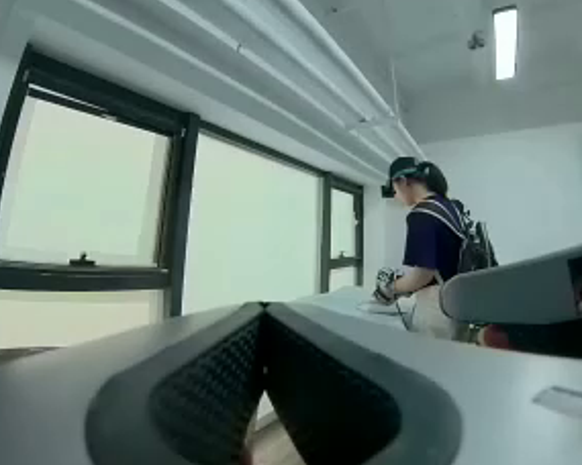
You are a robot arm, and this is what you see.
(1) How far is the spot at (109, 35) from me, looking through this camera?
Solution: about 88 centimetres
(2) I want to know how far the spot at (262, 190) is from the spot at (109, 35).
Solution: about 155 centimetres
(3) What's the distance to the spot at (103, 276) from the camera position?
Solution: about 126 centimetres
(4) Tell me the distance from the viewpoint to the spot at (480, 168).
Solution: about 392 centimetres
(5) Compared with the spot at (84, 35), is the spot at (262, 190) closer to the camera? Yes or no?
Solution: no
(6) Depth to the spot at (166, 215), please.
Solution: about 154 centimetres
